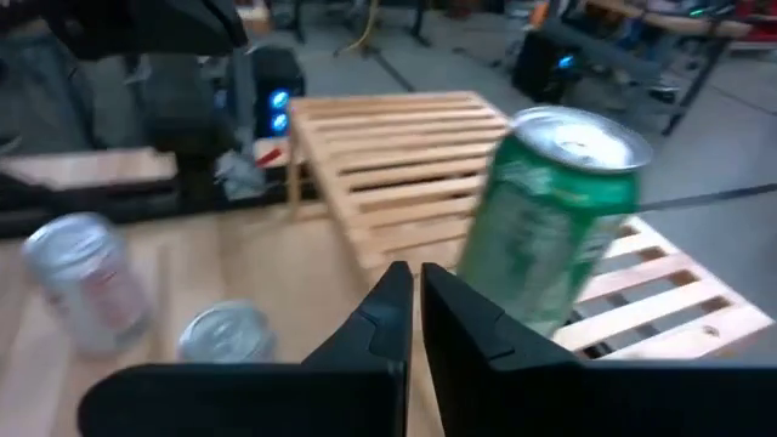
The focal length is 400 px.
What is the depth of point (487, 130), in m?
0.459
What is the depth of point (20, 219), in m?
0.456
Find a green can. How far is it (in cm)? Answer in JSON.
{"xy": [560, 198], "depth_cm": 15.6}
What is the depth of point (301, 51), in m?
3.715
